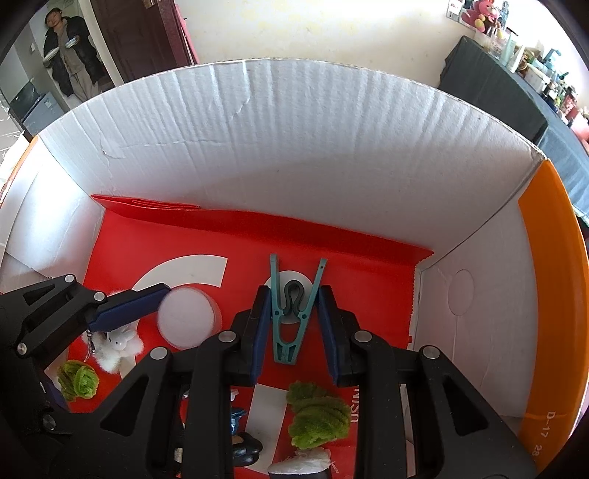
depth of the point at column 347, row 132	0.066 m
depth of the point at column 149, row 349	0.116 m
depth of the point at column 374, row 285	0.127 m
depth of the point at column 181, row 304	0.117 m
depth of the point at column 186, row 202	0.125 m
